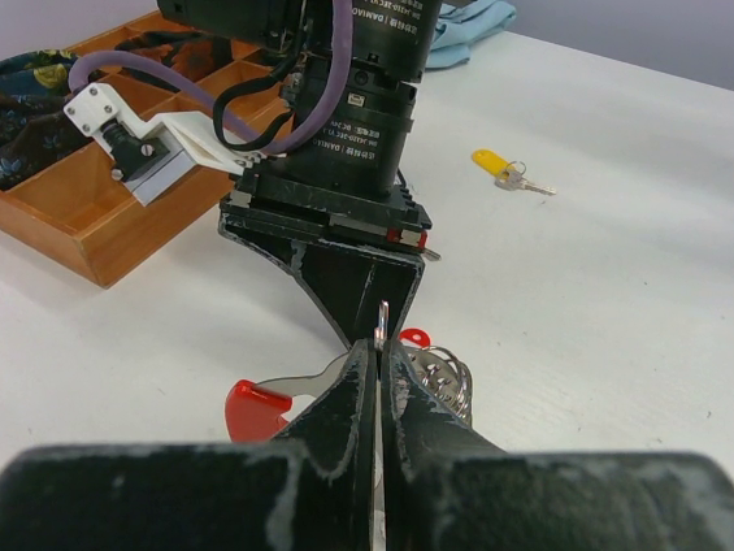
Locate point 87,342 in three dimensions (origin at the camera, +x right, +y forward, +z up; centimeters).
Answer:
(-18.3, 33.6, -4.4)

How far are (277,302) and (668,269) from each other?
29.1cm

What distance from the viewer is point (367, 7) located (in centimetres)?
20.4

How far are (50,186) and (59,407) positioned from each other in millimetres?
179

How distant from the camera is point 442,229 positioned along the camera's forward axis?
1.332 ft

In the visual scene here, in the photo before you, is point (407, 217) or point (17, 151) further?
point (17, 151)

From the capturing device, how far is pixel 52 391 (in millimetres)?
311

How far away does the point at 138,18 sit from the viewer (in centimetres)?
58.7

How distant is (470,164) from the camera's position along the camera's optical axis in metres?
0.47

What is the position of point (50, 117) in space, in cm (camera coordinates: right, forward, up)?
(-22.8, 37.3, 11.4)

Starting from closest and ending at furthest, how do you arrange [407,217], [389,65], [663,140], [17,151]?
1. [389,65]
2. [407,217]
3. [17,151]
4. [663,140]

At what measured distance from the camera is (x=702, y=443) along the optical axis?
278mm

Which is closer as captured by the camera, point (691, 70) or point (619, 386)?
point (619, 386)

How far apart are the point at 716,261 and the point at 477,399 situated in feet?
0.76

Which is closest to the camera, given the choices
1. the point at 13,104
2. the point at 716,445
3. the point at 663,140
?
the point at 716,445

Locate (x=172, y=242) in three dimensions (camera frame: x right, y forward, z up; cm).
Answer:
(-15.1, 40.0, 2.6)

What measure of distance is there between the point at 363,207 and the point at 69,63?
1.408ft

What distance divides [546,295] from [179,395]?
0.25 m

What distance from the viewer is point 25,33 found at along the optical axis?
51.7 cm

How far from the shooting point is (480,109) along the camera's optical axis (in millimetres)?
532

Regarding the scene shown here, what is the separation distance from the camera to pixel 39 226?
356 mm

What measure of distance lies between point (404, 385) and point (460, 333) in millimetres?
237
